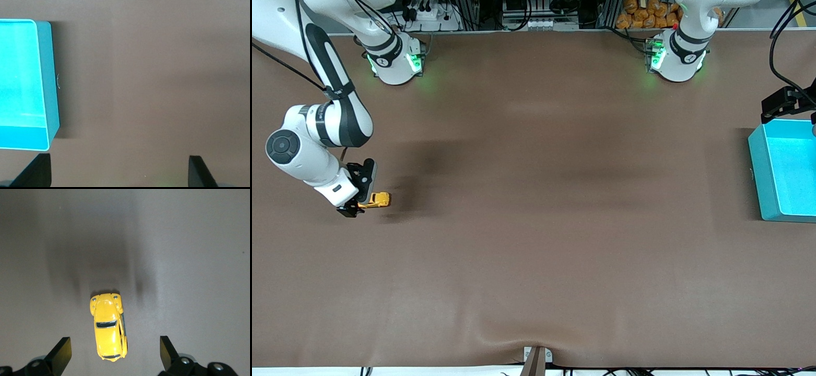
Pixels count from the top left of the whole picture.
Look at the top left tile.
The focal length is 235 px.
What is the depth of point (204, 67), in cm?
60.6
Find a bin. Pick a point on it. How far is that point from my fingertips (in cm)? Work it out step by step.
Where the fingertips would meet: pixel (120, 168), depth ≈ 16.4 cm
Bin: pixel (51, 84), depth ≈ 60.9 cm
Ahead = object depth - fingertip depth = 60.9 - 16.4 = 44.5 cm
Right of the fingertips ≈ -20.6 cm
Down from the fingertips ≈ -5.1 cm
Straight-line distance = √(ahead² + right² + down²) = √(44.5² + (-20.6)² + (-5.1)²) = 49.3 cm
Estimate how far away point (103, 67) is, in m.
0.619
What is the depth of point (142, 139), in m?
0.674
